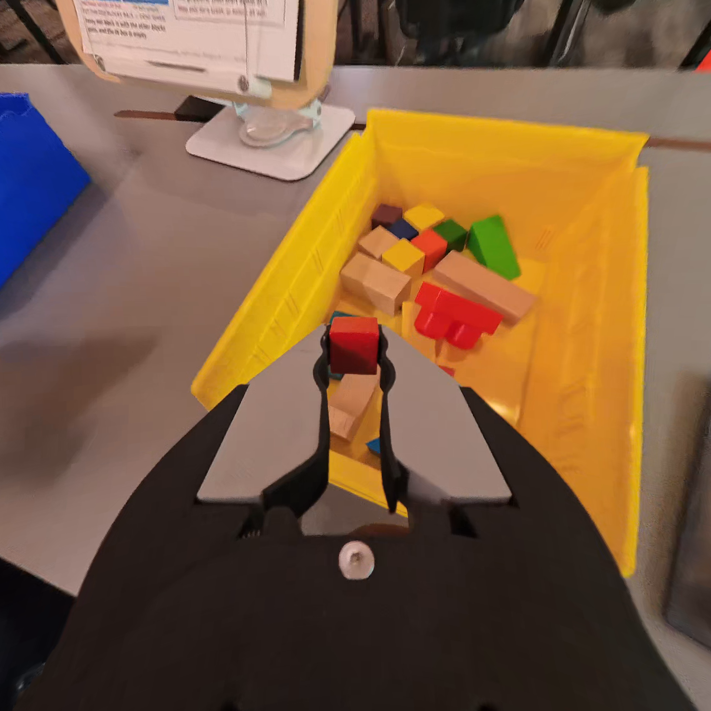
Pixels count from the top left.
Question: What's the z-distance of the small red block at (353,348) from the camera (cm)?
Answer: 12.3 cm

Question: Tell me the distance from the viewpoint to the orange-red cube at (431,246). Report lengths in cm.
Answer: 28.5 cm

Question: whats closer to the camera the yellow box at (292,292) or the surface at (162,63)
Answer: the yellow box at (292,292)

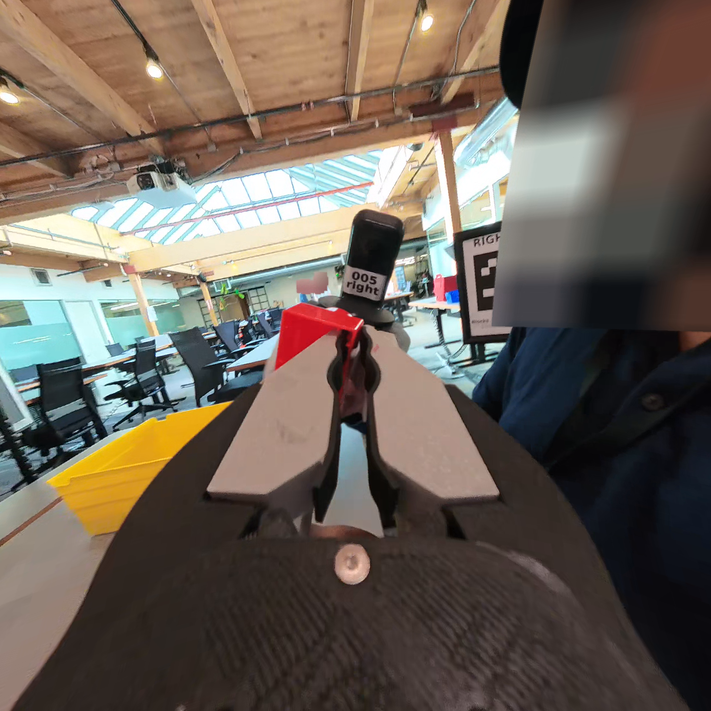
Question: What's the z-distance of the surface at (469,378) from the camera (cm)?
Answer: 283.2 cm

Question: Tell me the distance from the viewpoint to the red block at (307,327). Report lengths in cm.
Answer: 12.1 cm

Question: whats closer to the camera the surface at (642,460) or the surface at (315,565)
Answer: the surface at (315,565)

